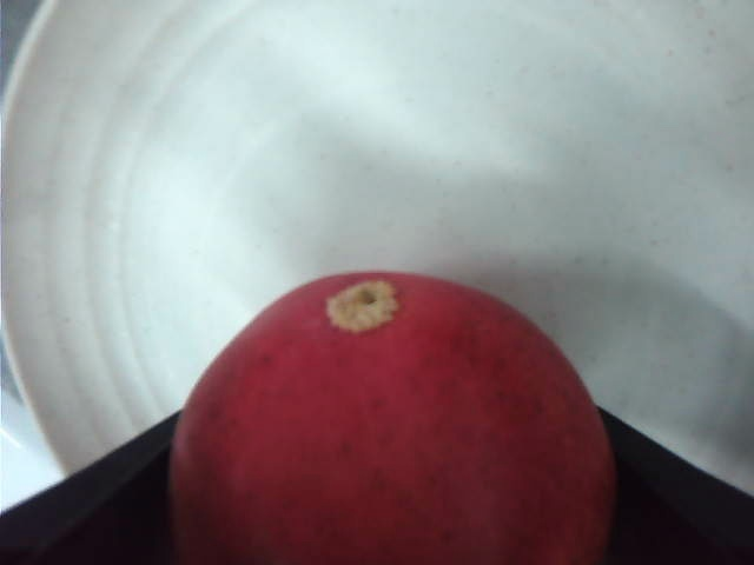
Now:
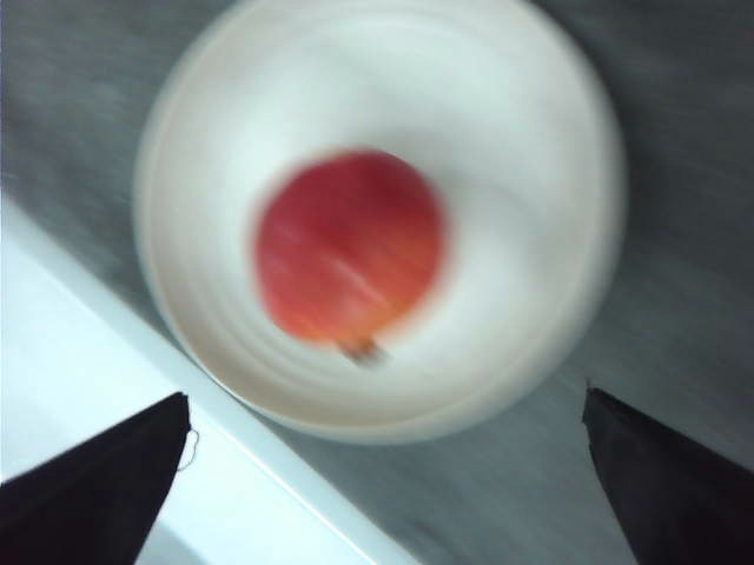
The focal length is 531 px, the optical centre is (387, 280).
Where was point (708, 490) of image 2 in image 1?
on the gripper
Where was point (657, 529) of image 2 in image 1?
on the gripper
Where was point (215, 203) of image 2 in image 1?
[137, 310]
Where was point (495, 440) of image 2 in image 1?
out of view
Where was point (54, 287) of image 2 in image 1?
out of view
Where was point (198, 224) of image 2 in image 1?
[114, 346]
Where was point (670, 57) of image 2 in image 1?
out of view
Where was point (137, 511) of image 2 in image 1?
on the gripper
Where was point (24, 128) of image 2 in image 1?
out of view
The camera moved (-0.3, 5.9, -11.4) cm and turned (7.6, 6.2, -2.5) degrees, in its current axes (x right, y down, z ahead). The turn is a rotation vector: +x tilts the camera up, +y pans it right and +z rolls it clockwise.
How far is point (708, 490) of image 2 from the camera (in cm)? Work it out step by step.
In image 1: it moves with the camera, so can't triangulate
Estimated depth ≈ 8.0 cm
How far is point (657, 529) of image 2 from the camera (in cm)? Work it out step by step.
In image 1: it moves with the camera, so can't triangulate
Estimated depth ≈ 8.5 cm
